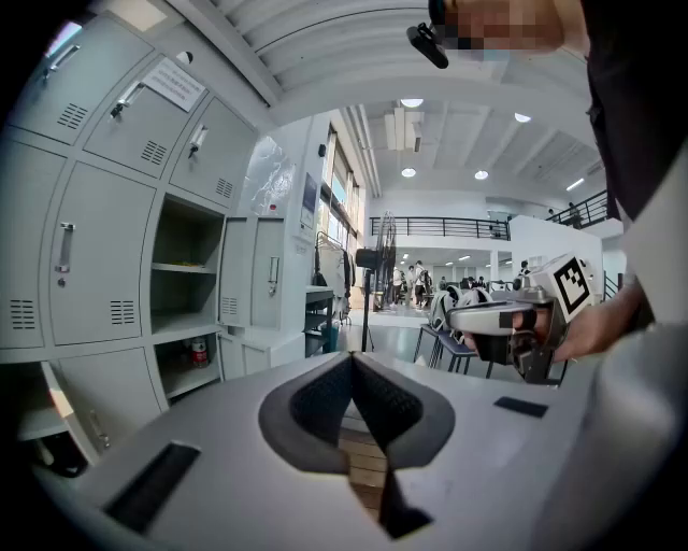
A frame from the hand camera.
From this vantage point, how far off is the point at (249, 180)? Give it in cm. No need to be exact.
69 cm
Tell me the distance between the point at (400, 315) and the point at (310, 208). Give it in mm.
3002 mm
